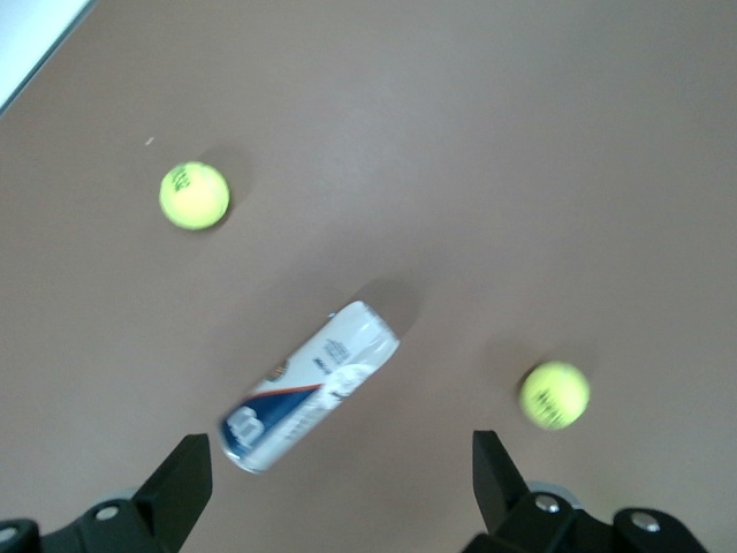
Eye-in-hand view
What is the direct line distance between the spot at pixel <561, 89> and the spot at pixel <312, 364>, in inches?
roughly 16.4 inches
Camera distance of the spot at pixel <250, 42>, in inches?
roughly 19.0 inches
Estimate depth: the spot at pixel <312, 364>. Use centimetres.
roughly 46.8 centimetres
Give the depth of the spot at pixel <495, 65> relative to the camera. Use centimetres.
roughly 49.9 centimetres
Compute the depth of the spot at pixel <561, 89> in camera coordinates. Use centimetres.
roughly 50.6 centimetres
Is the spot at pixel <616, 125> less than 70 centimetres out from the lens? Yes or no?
yes
